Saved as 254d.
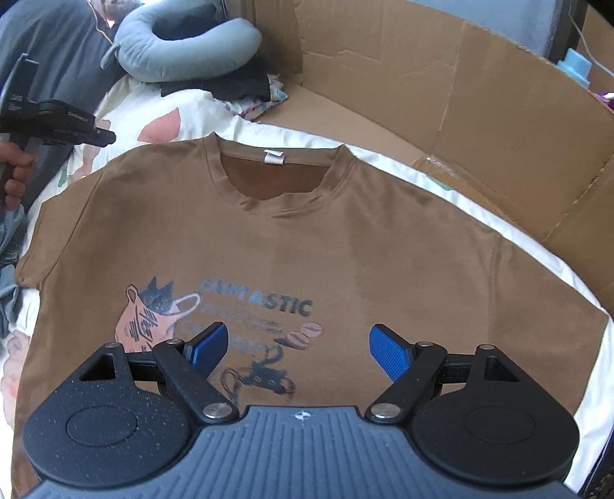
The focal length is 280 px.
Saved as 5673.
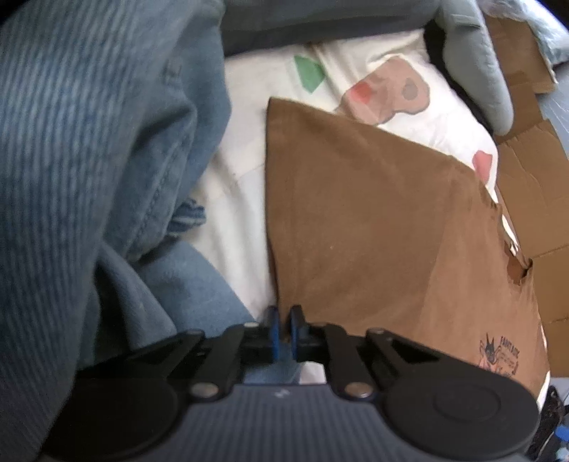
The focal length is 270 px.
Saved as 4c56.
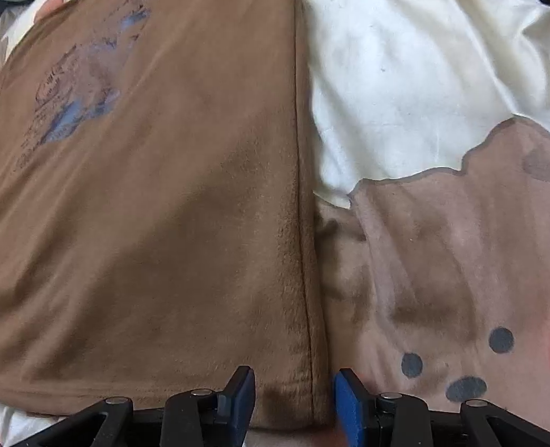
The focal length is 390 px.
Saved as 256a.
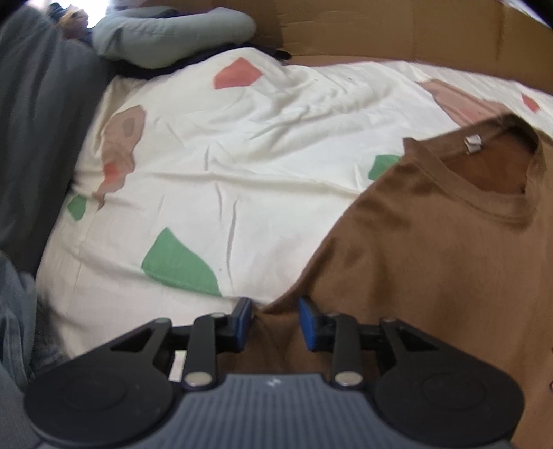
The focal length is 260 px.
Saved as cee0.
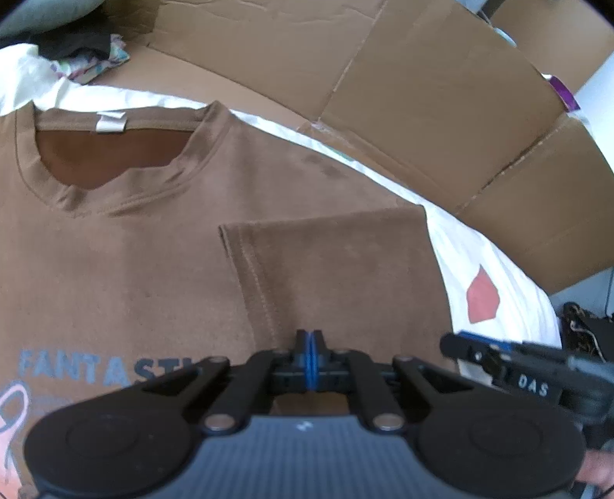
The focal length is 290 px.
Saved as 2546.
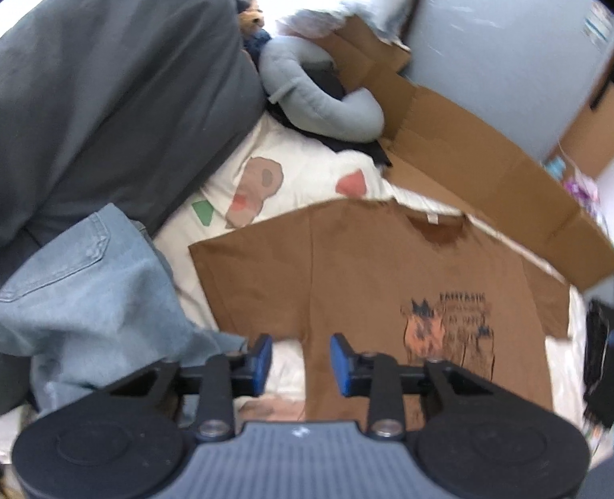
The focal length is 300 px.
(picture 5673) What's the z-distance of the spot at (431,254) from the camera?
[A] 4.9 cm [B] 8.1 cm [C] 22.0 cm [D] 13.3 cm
[C]

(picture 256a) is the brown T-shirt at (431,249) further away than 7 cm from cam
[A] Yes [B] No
[A]

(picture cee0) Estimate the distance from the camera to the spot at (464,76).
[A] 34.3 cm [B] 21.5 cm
[B]

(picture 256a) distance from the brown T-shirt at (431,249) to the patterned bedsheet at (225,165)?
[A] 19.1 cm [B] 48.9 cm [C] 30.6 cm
[A]

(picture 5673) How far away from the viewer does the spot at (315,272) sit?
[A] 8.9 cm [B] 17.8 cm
[B]

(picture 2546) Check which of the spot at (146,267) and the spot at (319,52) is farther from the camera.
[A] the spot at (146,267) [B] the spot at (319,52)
[B]

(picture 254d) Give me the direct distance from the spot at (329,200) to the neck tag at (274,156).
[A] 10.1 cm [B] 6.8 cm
[A]

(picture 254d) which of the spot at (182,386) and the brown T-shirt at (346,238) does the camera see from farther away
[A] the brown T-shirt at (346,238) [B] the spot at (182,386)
[A]

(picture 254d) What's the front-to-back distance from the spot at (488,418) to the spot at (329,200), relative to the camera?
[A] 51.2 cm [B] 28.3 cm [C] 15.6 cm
[B]

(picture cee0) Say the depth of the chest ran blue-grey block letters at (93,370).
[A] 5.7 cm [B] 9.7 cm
[B]

